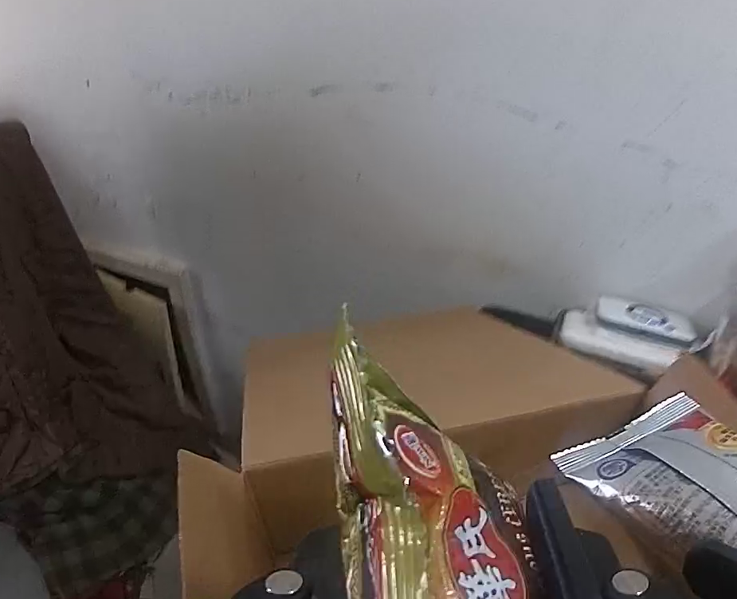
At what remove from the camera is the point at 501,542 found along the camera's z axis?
0.08 metres

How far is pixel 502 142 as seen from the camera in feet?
1.38

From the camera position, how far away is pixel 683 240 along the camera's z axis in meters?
0.38

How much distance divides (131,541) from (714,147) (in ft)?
2.52

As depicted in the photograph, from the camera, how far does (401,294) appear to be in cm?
55.2

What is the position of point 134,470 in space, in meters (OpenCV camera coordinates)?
(-0.332, 0.219, 0.590)

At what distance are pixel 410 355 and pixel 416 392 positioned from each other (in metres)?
0.07

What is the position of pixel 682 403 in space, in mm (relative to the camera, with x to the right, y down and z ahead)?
(118, 37, 155)

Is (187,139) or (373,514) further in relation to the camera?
(187,139)

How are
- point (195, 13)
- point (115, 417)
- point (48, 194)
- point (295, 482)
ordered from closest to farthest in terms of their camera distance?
point (295, 482)
point (195, 13)
point (48, 194)
point (115, 417)

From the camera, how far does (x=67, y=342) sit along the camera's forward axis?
575 mm

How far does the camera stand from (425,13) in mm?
389

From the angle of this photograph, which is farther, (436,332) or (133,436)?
(133,436)

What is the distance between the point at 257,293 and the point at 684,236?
1.711 feet

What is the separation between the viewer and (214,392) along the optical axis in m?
0.83

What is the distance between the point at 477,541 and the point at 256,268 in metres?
0.59

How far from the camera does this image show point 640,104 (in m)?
0.34

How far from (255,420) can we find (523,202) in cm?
31.8

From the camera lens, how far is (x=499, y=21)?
0.36 meters

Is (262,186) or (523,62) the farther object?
(262,186)

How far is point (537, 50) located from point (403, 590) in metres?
0.42

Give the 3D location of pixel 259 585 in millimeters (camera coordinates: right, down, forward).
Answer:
(-21, 48, 72)

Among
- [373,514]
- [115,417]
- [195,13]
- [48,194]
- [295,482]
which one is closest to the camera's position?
[373,514]
